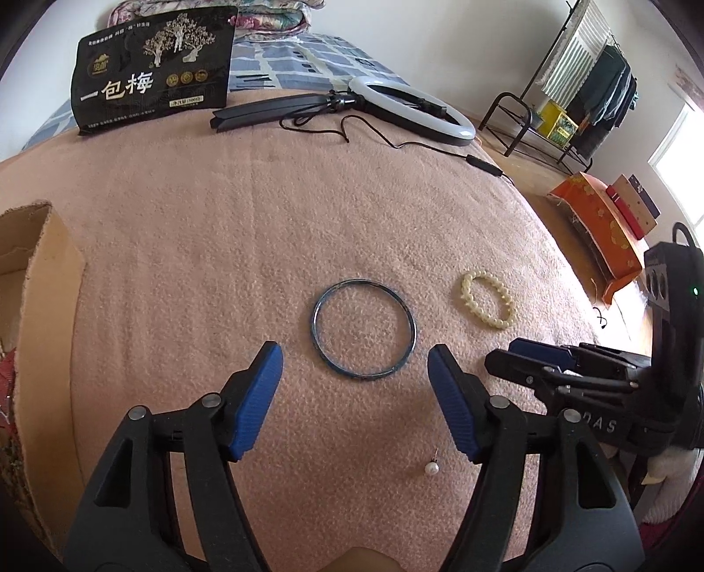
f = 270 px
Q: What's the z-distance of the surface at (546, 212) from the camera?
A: 1177 millimeters
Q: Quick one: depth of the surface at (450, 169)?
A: 336 millimeters
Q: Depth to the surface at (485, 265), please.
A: 245 millimeters
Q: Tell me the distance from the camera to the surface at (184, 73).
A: 216 millimeters
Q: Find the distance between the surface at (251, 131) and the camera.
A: 263 millimeters
